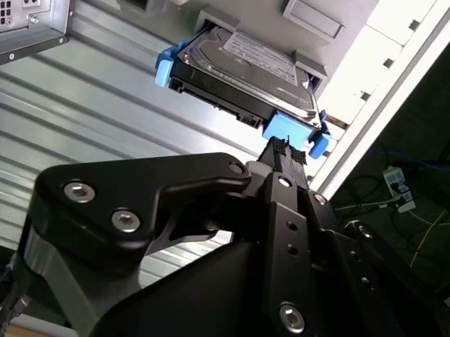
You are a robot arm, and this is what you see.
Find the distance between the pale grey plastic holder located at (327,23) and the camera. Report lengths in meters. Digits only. 0.299
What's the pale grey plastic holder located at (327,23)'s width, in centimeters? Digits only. 1.8
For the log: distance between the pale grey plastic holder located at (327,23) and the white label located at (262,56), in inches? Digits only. 3.3
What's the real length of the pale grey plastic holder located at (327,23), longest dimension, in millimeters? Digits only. 55
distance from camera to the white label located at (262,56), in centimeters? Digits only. 26.4
